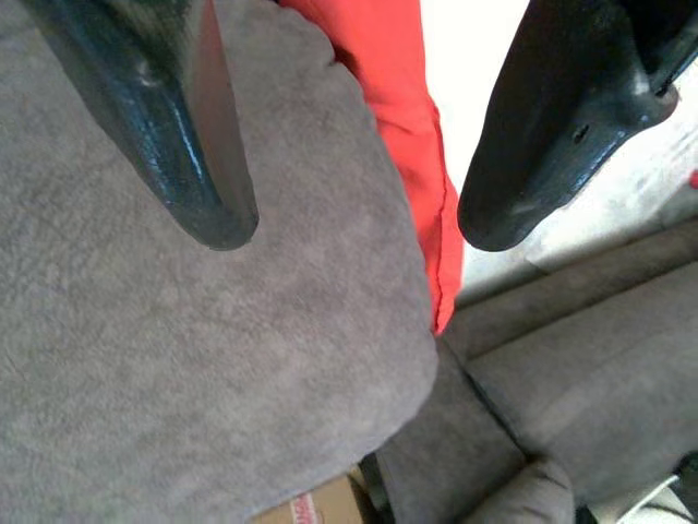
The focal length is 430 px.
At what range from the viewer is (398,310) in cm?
22.3

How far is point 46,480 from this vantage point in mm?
178

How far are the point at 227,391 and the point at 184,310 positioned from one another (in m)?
0.042

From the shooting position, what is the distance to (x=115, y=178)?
0.161 meters

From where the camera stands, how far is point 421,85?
28.1 cm

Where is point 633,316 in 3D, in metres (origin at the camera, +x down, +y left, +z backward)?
(0.112, -0.572, -0.869)

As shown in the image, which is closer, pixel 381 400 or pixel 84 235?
pixel 84 235

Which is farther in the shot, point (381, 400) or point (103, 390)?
point (381, 400)

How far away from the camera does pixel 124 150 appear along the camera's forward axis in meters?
0.064

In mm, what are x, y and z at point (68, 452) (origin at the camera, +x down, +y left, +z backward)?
(78, 115, -175)

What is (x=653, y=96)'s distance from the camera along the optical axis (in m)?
0.056

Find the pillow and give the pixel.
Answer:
(408, 120)

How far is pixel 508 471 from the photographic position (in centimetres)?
74.6

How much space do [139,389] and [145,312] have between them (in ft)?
0.109

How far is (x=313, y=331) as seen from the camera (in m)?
0.194

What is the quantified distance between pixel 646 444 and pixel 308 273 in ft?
3.107

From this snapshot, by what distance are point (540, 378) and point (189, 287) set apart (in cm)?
80.6

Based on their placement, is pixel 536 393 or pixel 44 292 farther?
pixel 536 393
